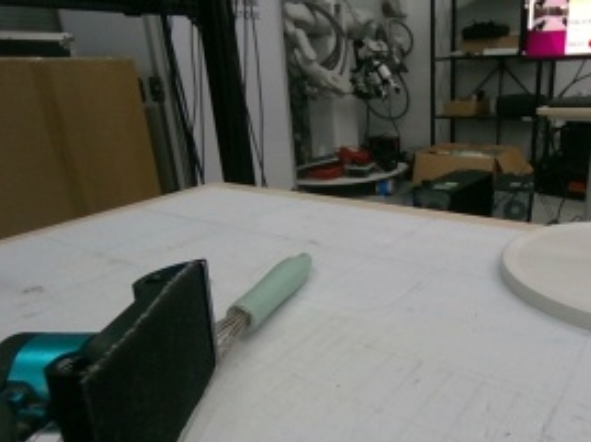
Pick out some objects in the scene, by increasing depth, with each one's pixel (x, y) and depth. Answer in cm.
- large cardboard box: [440, 159], 277.4 cm
- black metal shelf: [497, 73], 321.1 cm

